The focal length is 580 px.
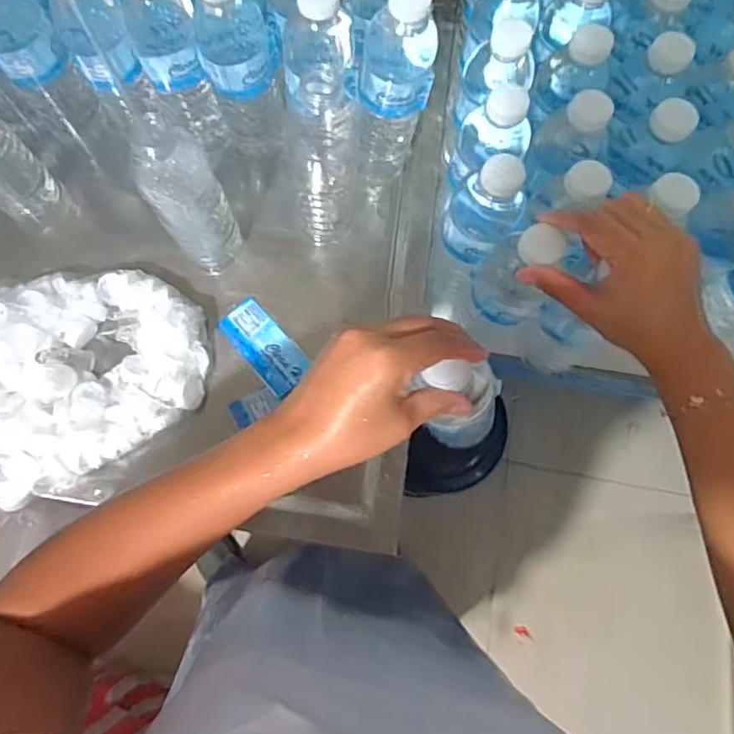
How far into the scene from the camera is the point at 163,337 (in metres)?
0.54

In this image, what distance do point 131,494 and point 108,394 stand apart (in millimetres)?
202

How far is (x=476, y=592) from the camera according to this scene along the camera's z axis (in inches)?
60.11

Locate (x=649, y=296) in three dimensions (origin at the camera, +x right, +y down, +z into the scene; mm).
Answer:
(180, -47, 390)

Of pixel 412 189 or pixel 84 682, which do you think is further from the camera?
pixel 412 189

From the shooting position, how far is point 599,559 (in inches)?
53.44

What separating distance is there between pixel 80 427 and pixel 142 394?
0.06 m

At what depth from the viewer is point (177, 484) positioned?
354mm

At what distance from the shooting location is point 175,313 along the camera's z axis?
0.54 metres

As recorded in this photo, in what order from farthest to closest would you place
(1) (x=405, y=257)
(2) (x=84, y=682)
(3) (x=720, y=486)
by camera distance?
(1) (x=405, y=257)
(3) (x=720, y=486)
(2) (x=84, y=682)

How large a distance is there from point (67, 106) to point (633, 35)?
0.54m

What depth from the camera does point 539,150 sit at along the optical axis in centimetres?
48.5

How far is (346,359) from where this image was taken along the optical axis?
1.087ft

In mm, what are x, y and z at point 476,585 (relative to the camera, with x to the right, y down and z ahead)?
(267, 542, 1531)

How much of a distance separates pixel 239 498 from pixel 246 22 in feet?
1.24

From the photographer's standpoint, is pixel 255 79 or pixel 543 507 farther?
pixel 543 507

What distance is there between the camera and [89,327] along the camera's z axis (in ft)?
1.80

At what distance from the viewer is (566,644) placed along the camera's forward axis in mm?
1341

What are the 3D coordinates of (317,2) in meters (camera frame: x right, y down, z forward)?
(-0.038, -0.273, 0.416)

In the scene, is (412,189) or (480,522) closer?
(412,189)

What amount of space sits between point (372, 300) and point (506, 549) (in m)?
1.12

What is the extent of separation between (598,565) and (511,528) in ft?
0.72

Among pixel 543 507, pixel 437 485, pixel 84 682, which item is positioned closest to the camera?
pixel 84 682
